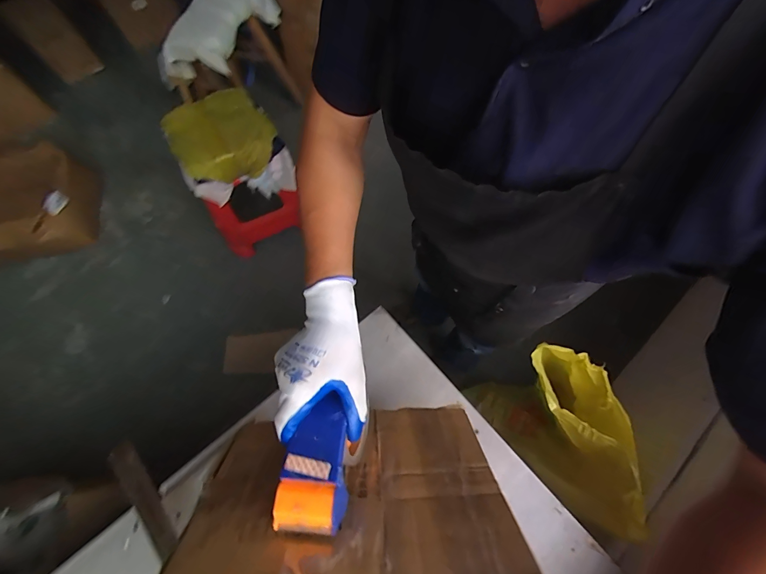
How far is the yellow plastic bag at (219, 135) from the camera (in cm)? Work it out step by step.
Edges: (174, 157), (271, 121)
Physical size ≈ 35.9 cm
Size in the image = √((271 - 174)² + (157 - 121)²) = 103 px
Focal length ≈ 340 px
Depth = focal length · physical size / size in the image = 340 · 35.9 / 103 = 118.5 cm
